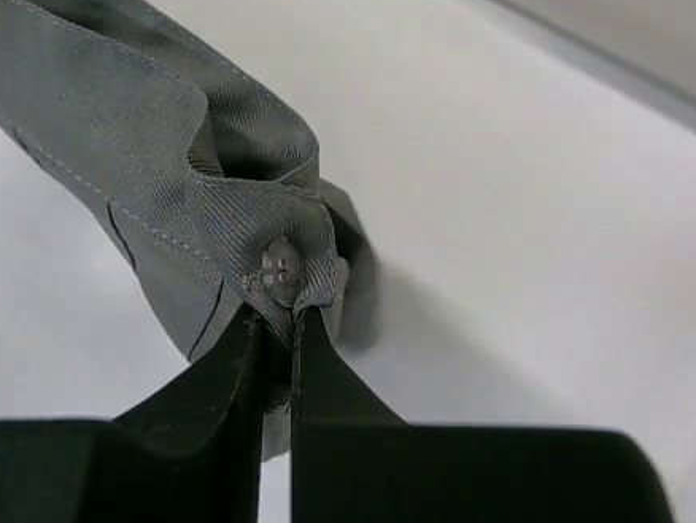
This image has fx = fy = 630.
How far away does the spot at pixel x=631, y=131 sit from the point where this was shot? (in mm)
The spot at pixel x=631, y=131 sits about 500 millimeters away.
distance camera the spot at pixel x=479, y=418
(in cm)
Approximately 45.5 centimeters.
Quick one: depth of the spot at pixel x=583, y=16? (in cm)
Approximately 48.6 centimeters.
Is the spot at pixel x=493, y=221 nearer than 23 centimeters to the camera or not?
No
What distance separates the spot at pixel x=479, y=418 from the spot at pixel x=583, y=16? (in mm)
Estimated: 317 millimeters.
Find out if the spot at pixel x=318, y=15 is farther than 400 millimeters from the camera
Yes
